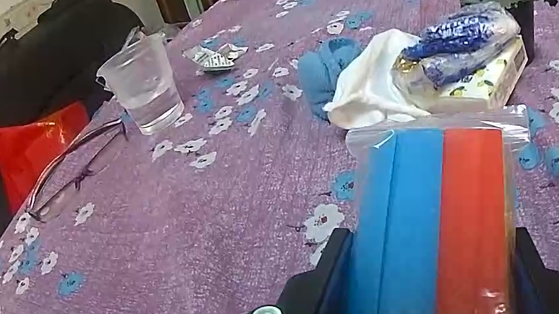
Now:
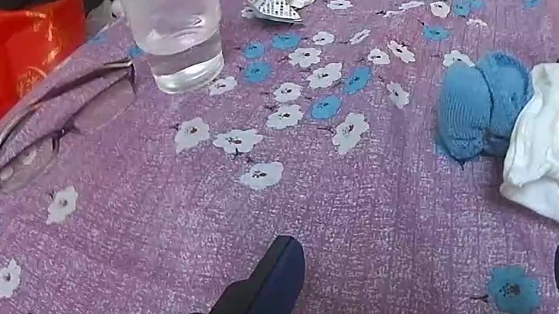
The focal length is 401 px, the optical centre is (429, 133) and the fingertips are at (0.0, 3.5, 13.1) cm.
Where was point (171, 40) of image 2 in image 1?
[141, 96]
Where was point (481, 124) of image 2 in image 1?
[326, 88]
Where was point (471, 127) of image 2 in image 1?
[320, 92]
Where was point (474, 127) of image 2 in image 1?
[323, 91]
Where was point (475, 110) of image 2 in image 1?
[318, 79]
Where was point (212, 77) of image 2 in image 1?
[176, 117]
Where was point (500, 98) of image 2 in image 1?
[331, 66]
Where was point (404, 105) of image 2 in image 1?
[297, 97]
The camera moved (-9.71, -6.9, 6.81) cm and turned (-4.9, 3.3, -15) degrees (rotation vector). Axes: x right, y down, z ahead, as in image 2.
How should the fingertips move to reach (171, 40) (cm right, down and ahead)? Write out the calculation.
Same point in image 1: (141, 96)
Lens distortion: too large to triangulate
Depth by eye ≈ 20.6 cm
Right of the camera ≈ -16.0 cm
Down from the camera ≈ -5.8 cm
From the fingertips = (right, down, depth) - fingertips = (-16.0, -5.8, 20.6) - (0.0, 3.5, 13.1) = (-16.0, -9.3, 7.5) cm
Between the fingers? no
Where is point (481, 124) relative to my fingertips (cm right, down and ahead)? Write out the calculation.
Same point in image 1: (326, 88)
Lens distortion: small
Corrected for the turn = (326, 88) rotated by (4.9, -3.3, 15) degrees = (320, 23)
Parallax in x = 320 - 481 = -161 px
Pixels from centre = 320 - 429 = -109 px
Depth = (focal length · move right - pixels from centre · move ahead) / parallax = (401 · (-9.71) - (-109) · 6.81) / (-161) = (-3893.71 - (-742.29)) / (-161) = -3151.42 / (-161) = 19.6 cm
Right of the camera = (x - centre x) · depth / focal length = (481 - 429) · 19.6 / 401 = 2.5 cm
Down from the camera = (y - centre y) · depth / focal length = (124 - 133) · 19.6 / 401 = -0.4 cm
From the fingertips = (right, down, depth) - fingertips = (2.5, -0.4, 19.6) - (0.0, 3.5, 13.1) = (2.5, -3.9, 6.5) cm
Between the fingers? no
